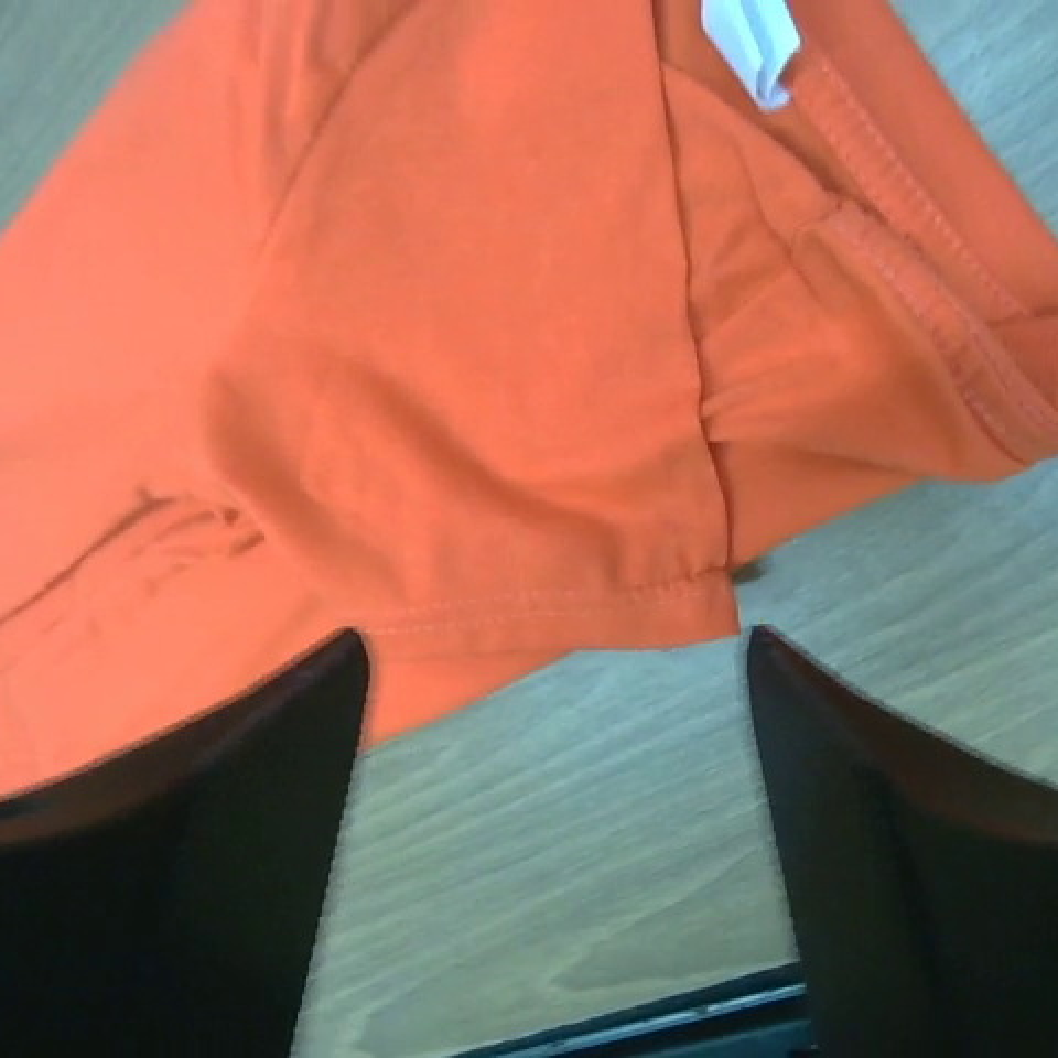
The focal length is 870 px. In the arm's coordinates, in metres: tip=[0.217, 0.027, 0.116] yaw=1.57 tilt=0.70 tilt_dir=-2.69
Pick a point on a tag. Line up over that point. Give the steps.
Tag: pixel (765, 56)
Where the gripper would land: (679, 527)
Gap right in the image ≈ 0.020 m
Gap up in the image ≈ 0.110 m
Image right, in the arm's axes = (cos(yaw), sin(yaw)) = (cos(1.57), sin(1.57)) = (0.001, 1.000)
Image up, in the arm's axes = (-sin(yaw), cos(yaw)) = (-1.000, 0.001)
Move = gap right × image right + gap up × image up = 0.020 × (0.001, 1.000) + 0.110 × (-1.000, 0.001) = (-0.110, 0.020) m
Target = tip + move = (0.217, 0.027) + (-0.110, 0.020) = (0.107, 0.047) m
Distance to move = √((-0.110)² + 0.020²) = 0.112 m
Lined up already (within 0.02 m)? 0.112 ≥ 0.02, so no
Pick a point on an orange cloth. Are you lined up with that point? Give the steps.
Orange cloth: pixel (437, 325)
Where the gripper would land: (679, 527)
Gap right in the image ≈ -0.075 m
Gap up in the image ≈ 0.053 m
Image right, in the arm's axes = (cos(yaw), sin(yaw)) = (cos(1.57), sin(1.57)) = (0.001, 1.000)
Image up, in the arm's axes = (-sin(yaw), cos(yaw)) = (-1.000, 0.001)
Move = gap right × image right + gap up × image up = -0.075 × (0.001, 1.000) + 0.053 × (-1.000, 0.001) = (-0.053, -0.075) m
Target = tip + move = (0.217, 0.027) + (-0.053, -0.075) = (0.164, -0.048) m
Distance to move = √((-0.053)² + (-0.075)²) = 0.092 m
Lined up (within 0.02 m)? 0.092 ≥ 0.02, so no
